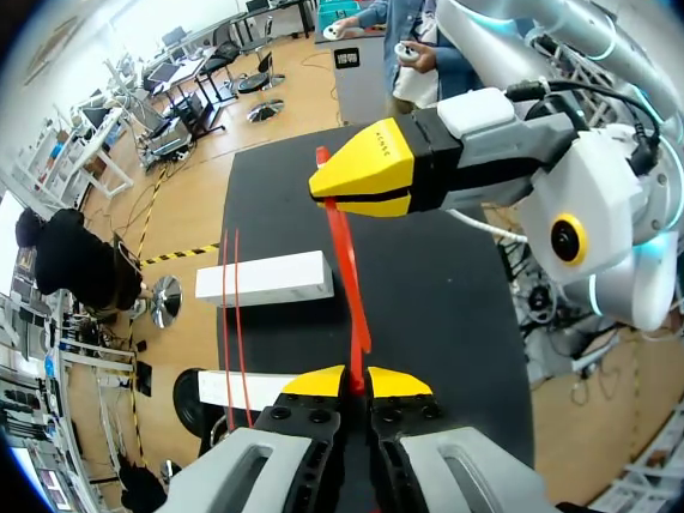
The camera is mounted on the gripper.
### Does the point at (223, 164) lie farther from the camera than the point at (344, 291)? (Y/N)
Y

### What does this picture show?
It shows two yellow-tipped robot grippers with a red strip between them over a black table in a cluttered workspace, with people nearby.

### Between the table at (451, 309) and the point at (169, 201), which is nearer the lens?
the table at (451, 309)

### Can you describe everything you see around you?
Below me is a black tabletop with white blocks and thin red strands on it, and a second robot arm with a yellow-tipped gripper is holding a red strip that reaches my own gripper. A person holding white controllers stands at the far end of the table. The surrounding room has a tan floor, desks, chairs, shelves and assorted equipment.

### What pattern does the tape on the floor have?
The floor tape has black and yellow stripes.

